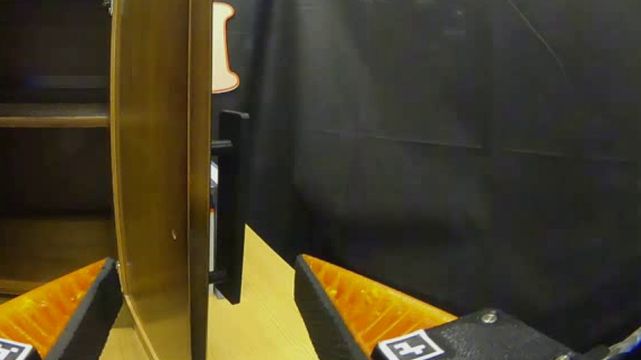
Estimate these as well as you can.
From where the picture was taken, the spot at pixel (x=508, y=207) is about 67.7 cm away.
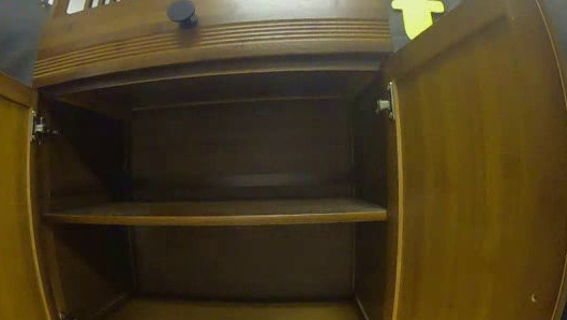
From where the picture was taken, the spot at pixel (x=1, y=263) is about 34.1 cm away.
